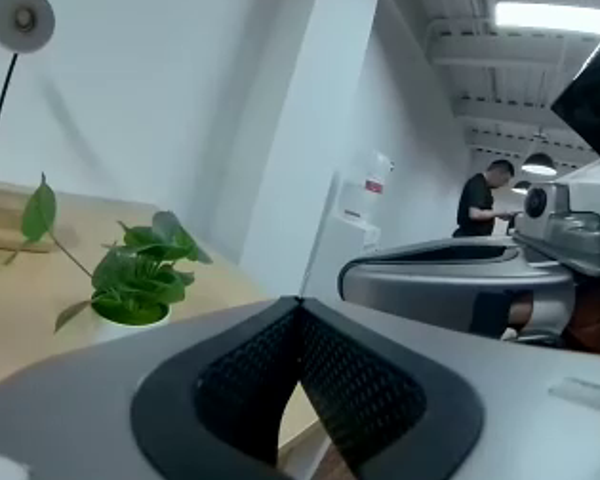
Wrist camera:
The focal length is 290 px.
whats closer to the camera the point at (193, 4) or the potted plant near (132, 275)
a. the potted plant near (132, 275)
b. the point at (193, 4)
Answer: a
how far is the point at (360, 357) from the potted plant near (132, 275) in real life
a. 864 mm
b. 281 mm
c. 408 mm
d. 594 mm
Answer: b
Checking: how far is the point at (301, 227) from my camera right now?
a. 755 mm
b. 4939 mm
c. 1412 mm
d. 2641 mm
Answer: c
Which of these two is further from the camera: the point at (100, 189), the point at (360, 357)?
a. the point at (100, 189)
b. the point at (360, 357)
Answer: a
